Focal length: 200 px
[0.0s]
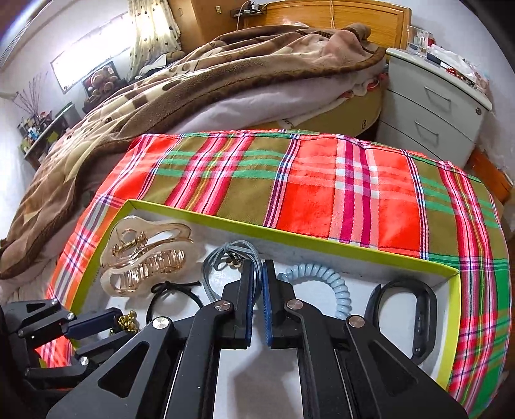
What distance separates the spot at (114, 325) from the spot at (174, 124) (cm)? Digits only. 39.0
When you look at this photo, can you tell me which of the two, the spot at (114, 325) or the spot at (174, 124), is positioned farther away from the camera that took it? spot at (174, 124)
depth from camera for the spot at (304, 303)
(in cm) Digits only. 7.8
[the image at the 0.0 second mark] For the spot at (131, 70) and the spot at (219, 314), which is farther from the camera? spot at (131, 70)
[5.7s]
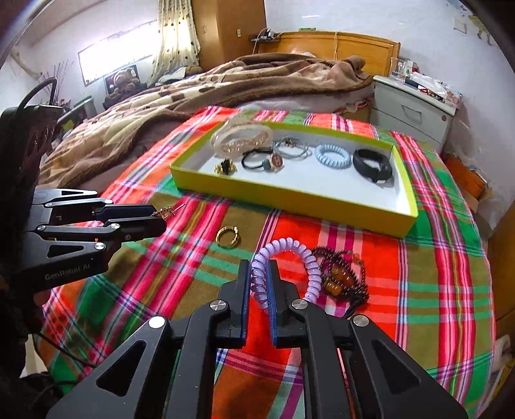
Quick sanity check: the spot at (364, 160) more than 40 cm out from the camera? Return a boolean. false
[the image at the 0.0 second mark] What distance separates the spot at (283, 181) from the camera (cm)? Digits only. 16.9
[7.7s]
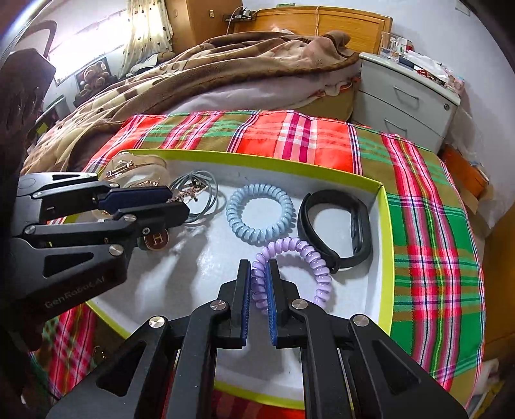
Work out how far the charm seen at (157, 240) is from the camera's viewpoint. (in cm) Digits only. 14.0
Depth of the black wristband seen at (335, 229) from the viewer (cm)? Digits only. 14.4
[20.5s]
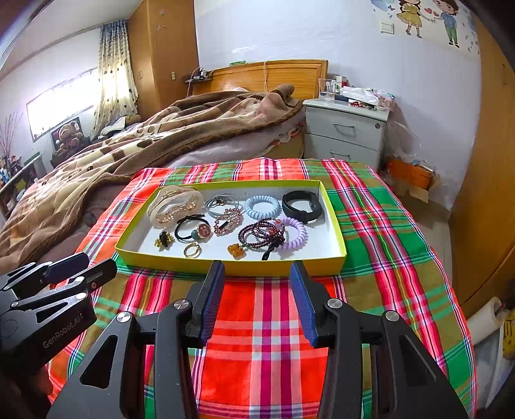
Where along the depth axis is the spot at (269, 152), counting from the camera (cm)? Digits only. 82.1
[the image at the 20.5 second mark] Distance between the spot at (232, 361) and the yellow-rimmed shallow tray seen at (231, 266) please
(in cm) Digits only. 9.4
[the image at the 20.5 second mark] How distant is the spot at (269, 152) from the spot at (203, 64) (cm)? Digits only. 173.4
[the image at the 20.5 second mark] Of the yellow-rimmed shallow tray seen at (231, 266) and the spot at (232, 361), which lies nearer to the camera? spot at (232, 361)
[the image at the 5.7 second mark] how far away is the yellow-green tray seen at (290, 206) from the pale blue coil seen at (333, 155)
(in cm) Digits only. 13.4
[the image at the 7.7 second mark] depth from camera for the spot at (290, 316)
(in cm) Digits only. 7.3
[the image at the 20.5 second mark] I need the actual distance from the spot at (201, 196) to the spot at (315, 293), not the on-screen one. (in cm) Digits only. 25.7
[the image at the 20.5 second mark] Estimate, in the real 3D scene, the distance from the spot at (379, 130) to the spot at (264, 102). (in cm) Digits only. 55.0
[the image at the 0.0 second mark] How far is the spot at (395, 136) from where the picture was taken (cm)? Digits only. 57.3
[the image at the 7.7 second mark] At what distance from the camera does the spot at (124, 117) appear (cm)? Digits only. 37.8
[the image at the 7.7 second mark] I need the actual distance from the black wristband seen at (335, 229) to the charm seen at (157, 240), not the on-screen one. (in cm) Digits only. 13.7
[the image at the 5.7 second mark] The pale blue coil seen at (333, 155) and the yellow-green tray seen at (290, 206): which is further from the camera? pale blue coil
